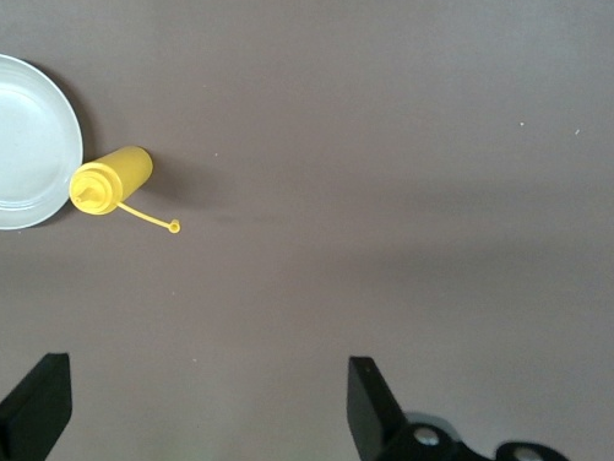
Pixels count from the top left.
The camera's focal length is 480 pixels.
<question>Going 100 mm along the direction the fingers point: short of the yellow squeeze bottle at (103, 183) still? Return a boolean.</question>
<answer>true</answer>
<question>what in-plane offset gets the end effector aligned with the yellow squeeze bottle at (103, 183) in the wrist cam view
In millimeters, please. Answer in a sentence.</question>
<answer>Adjust 106 mm to the left and 42 mm up.</answer>
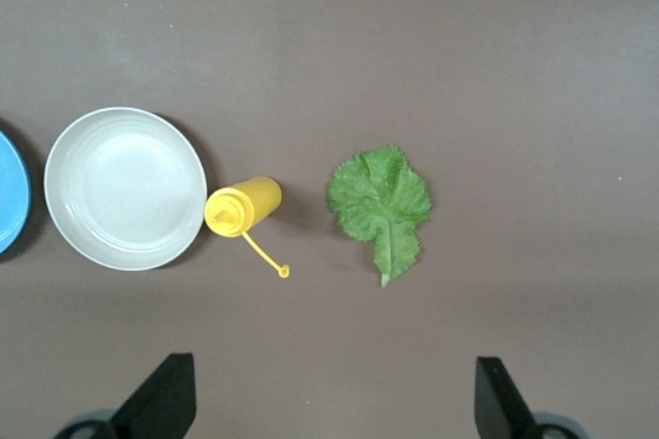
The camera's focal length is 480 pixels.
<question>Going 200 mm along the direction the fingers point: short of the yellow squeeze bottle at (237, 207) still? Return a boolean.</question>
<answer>true</answer>
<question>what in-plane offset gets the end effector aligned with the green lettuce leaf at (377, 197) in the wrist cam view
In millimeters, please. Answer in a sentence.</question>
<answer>Adjust 22 mm to the right and 8 mm up.</answer>
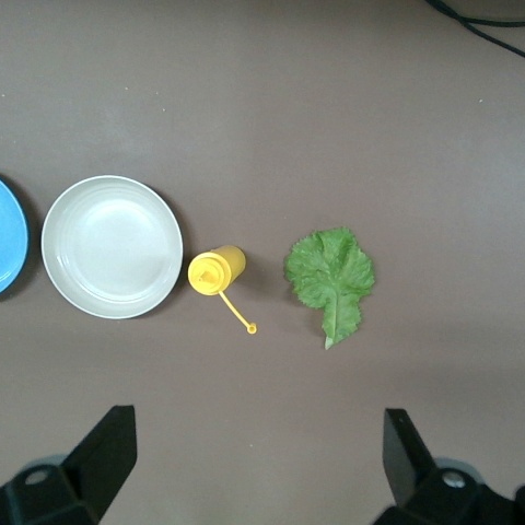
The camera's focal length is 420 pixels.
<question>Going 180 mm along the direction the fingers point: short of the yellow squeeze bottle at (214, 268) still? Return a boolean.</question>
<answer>true</answer>
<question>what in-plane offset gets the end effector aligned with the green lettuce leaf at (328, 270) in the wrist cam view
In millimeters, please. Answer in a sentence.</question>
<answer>Adjust 66 mm to the right and 2 mm up.</answer>
